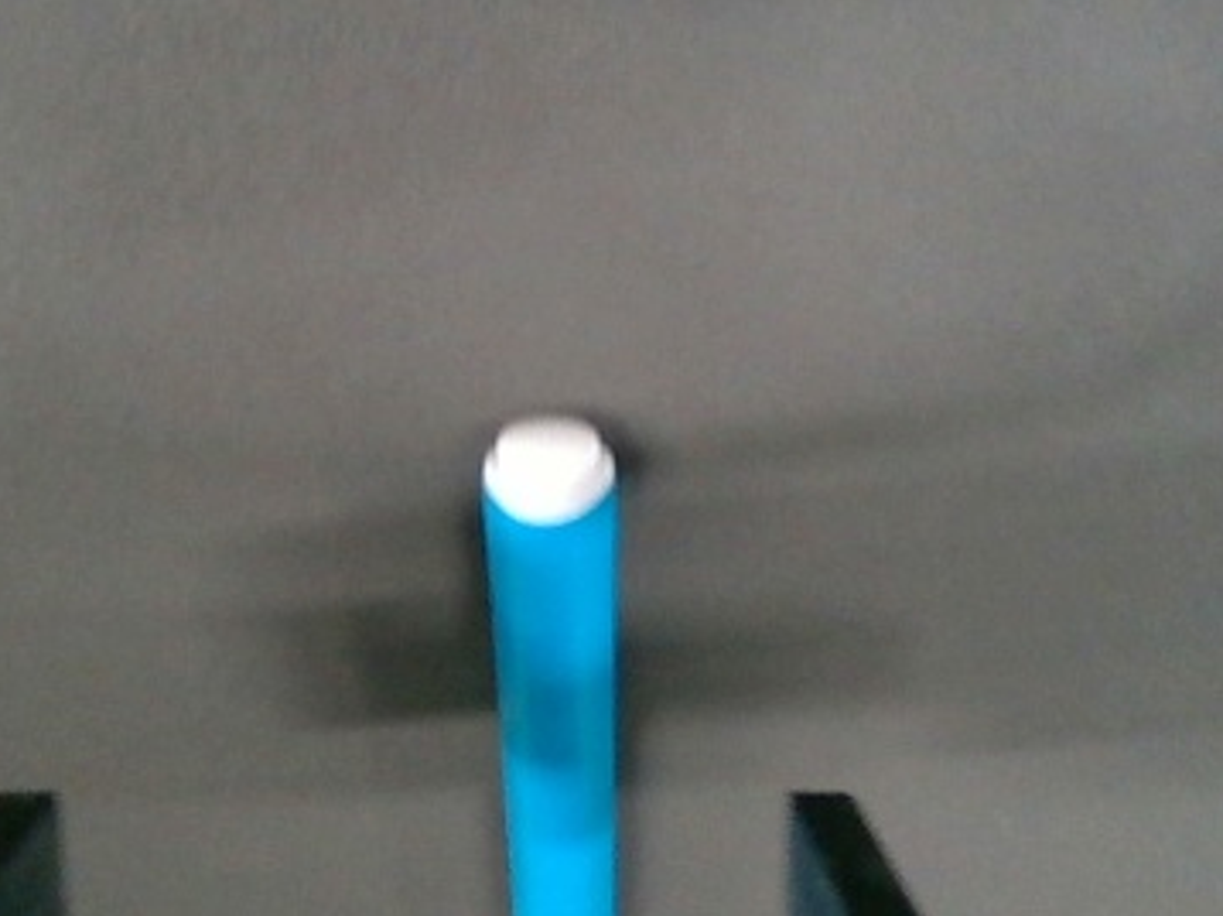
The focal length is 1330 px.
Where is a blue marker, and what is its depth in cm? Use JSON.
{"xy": [548, 476], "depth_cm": 14.6}
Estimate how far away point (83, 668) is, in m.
0.18
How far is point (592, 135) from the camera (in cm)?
13.3
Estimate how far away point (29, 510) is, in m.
0.16
